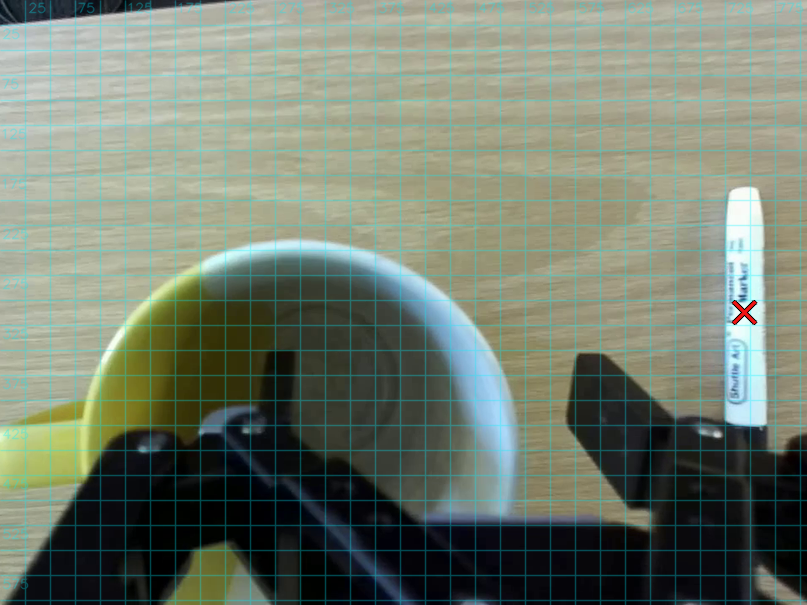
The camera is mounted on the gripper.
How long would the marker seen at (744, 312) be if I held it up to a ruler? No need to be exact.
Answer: ~9 cm.
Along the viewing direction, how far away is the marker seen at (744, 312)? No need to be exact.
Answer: ~22 cm.
